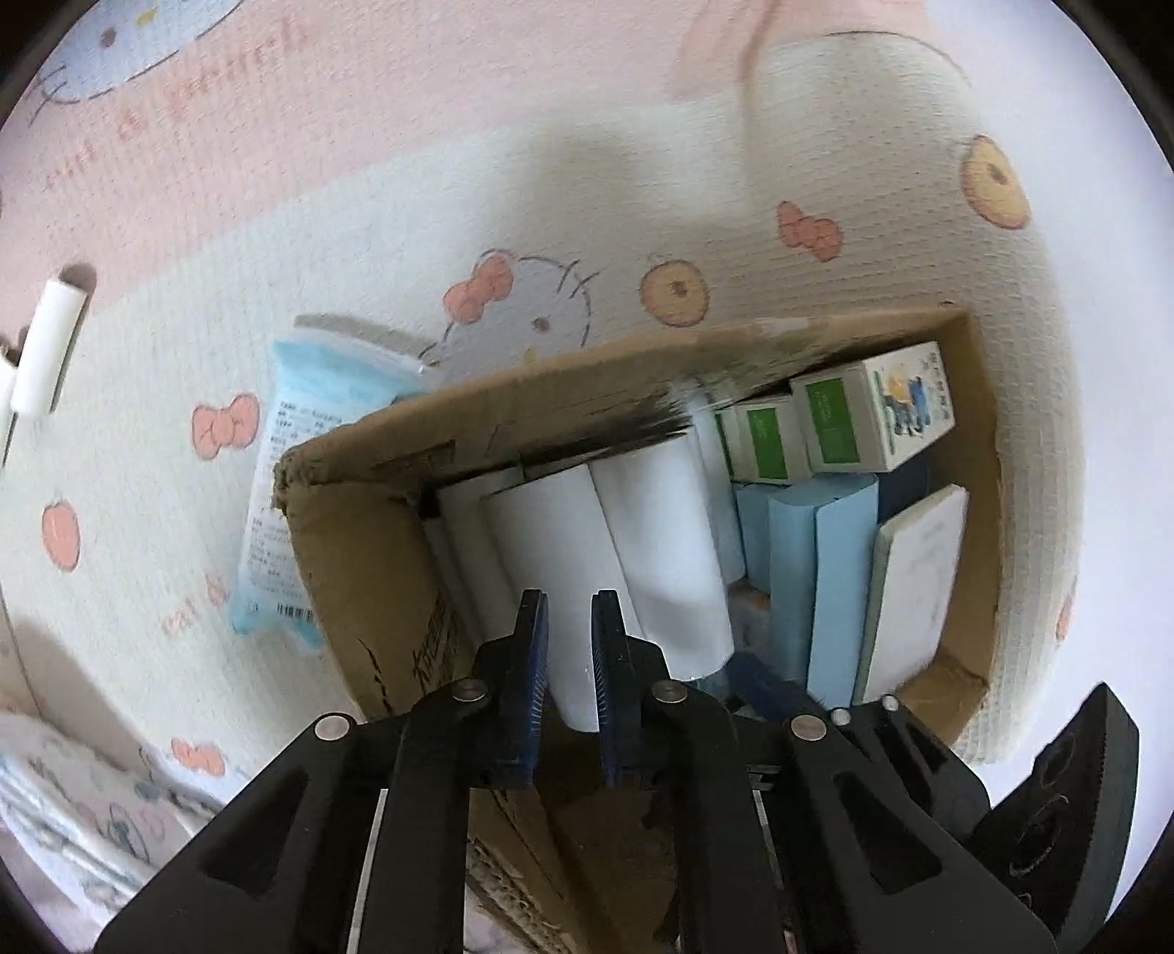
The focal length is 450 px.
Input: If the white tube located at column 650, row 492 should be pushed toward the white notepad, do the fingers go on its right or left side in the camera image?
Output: left
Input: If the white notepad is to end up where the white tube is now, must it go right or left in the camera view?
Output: left
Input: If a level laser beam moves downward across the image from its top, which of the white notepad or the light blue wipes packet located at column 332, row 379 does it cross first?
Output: the light blue wipes packet
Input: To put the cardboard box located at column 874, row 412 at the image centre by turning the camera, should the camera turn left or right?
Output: right
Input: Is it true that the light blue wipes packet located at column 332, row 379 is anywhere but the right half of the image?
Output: yes
